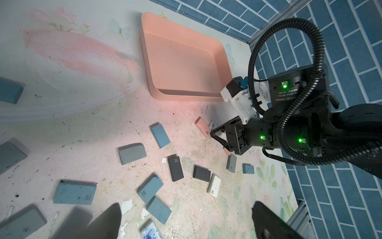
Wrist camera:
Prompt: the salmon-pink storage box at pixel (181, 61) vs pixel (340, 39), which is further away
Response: Farther: pixel (340, 39)

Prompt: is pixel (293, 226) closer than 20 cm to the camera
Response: no

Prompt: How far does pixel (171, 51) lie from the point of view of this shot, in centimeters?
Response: Its depth is about 36.3 cm.

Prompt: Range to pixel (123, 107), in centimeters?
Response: Roughly 26.2 cm.

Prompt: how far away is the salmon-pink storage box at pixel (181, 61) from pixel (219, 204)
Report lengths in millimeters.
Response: approx 369 mm

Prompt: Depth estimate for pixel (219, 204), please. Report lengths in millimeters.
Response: It's about 336 mm away.

